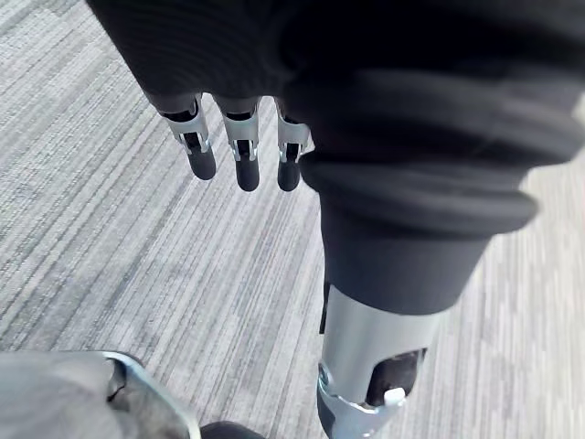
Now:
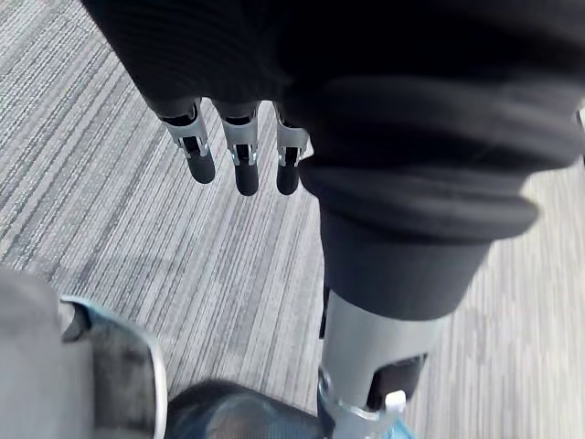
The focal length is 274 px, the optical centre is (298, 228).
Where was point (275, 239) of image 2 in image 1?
[295, 273]
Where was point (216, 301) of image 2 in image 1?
[233, 334]
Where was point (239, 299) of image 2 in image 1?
[256, 334]
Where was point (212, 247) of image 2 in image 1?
[233, 279]
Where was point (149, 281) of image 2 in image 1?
[171, 311]
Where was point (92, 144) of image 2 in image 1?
[132, 179]
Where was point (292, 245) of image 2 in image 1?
[312, 280]
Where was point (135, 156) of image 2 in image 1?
[170, 190]
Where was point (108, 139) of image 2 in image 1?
[147, 174]
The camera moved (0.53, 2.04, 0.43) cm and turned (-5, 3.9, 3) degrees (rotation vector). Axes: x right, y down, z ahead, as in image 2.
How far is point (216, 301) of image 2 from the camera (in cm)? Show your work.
In image 1: (233, 334)
Lens distortion: small
With the camera's turn undone = (233, 334) rotated by (5, -3.9, -3) degrees = (220, 313)
Parallax in y = 313 - 301 = 12 px
Pixels from centre = 313 - 228 = 85 px
Depth = (focal length × move down - pixels from centre × move ahead) / parallax = (274 × 2.04 - 85 × 0.43) / 12 = (558.96 - 36.55) / 12 = 522.41 / 12 = 43.5 cm
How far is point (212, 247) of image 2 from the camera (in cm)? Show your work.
In image 1: (233, 279)
Lens distortion: small
With the camera's turn undone = (233, 279) rotated by (5, -3.9, -3) degrees = (216, 259)
Parallax in y = 259 - 247 = 12 px
Pixels from centre = 259 - 228 = 31 px
Depth = (focal length × move down - pixels from centre × move ahead) / parallax = (274 × 2.04 - 31 × 0.43) / 12 = (558.96 - 13.33) / 12 = 545.63 / 12 = 45.5 cm
